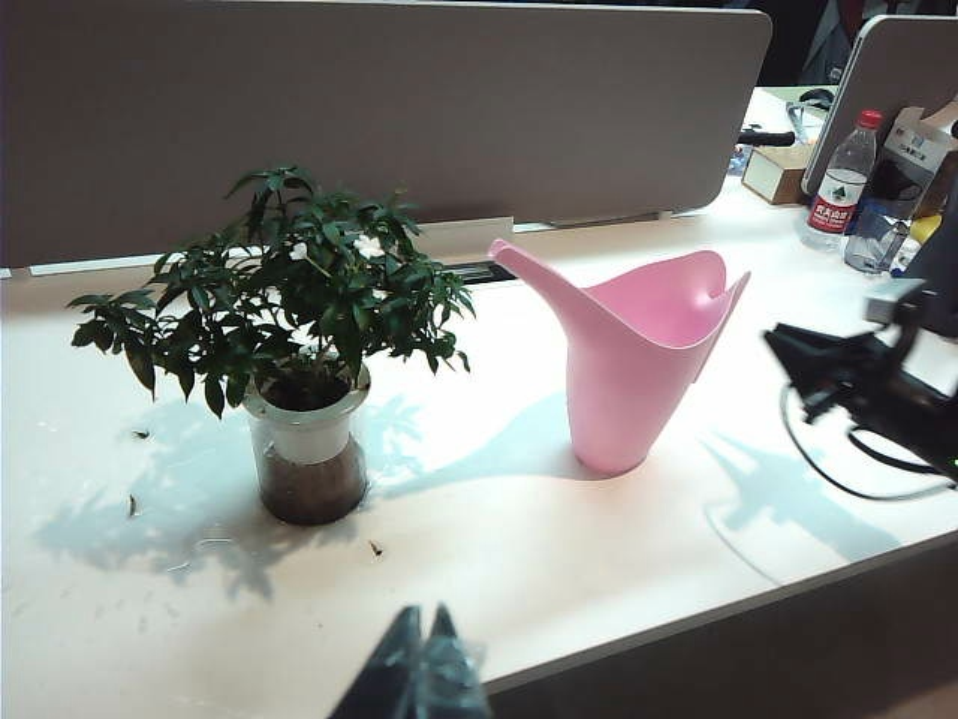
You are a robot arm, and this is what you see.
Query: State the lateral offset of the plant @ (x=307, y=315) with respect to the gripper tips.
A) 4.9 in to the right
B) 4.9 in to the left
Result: B
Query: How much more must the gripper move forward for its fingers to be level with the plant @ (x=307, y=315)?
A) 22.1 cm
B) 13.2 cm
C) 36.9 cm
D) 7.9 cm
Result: C
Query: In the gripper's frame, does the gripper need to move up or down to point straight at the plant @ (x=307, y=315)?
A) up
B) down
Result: B
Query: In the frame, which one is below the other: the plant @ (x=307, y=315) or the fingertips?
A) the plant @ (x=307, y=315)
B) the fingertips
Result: B
